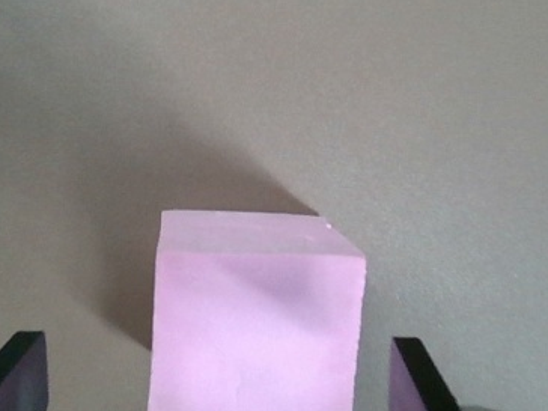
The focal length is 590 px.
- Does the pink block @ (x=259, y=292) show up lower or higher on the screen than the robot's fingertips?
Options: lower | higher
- higher
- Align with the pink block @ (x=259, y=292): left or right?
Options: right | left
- right
